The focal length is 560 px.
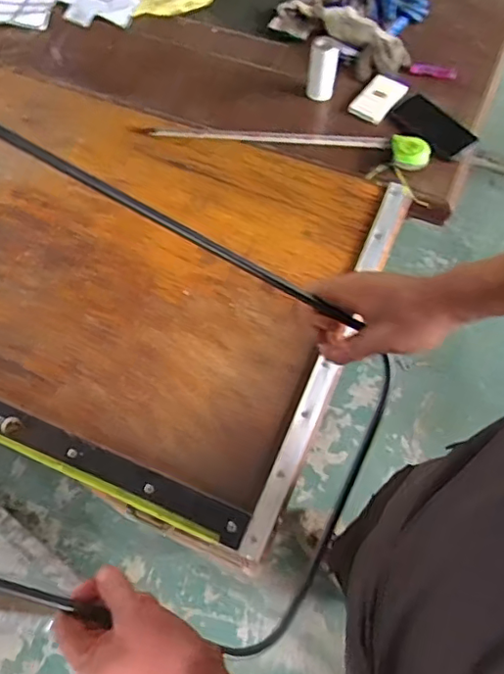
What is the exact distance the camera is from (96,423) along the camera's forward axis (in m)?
0.78

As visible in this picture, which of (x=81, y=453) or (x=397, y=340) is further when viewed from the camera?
(x=81, y=453)

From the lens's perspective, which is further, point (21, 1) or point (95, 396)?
point (21, 1)

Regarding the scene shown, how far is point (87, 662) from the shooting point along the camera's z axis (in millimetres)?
423

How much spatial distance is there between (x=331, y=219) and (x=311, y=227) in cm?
3.4

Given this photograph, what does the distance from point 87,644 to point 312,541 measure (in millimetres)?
1001

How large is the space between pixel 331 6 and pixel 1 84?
2.182 ft

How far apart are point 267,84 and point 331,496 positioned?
0.99 m

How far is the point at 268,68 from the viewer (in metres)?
1.08

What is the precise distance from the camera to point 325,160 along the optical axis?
989mm

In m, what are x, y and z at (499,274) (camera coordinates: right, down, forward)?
(0.221, -0.055, 0.512)

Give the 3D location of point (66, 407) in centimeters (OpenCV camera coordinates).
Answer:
(-26.6, 10.0, 79.0)

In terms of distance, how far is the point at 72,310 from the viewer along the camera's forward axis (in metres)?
0.86

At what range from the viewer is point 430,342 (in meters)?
0.52

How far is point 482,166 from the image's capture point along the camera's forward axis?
1.99 meters

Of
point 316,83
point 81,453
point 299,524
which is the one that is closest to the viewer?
point 81,453

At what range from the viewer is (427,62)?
1.09 metres

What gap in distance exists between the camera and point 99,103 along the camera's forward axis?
1.06 m

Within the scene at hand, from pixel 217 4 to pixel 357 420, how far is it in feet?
3.50

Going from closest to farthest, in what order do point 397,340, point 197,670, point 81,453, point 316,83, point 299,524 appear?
point 197,670
point 397,340
point 81,453
point 316,83
point 299,524

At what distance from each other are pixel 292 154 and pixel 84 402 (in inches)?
21.77

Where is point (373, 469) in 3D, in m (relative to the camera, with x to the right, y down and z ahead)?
(0.322, 0.354, 1.498)

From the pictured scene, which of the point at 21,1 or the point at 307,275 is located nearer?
the point at 307,275
